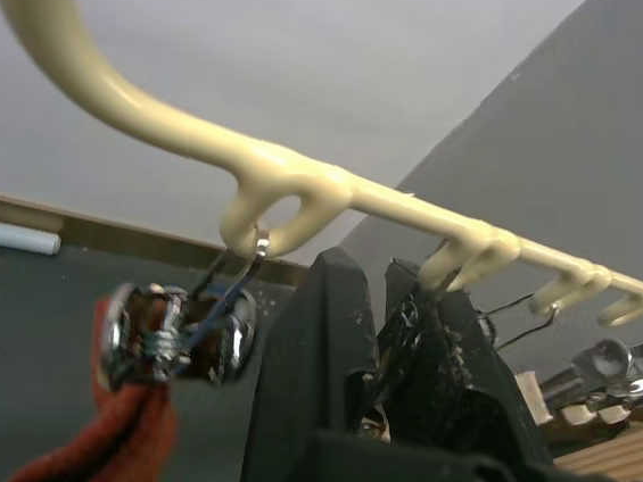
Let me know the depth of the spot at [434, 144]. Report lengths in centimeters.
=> 73.0
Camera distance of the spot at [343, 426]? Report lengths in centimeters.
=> 6.1
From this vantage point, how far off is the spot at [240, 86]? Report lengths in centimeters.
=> 56.1
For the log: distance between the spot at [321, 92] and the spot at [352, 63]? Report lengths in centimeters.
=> 5.5
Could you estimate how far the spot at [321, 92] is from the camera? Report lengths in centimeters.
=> 59.0
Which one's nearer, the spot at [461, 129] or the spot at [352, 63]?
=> spot at [352, 63]
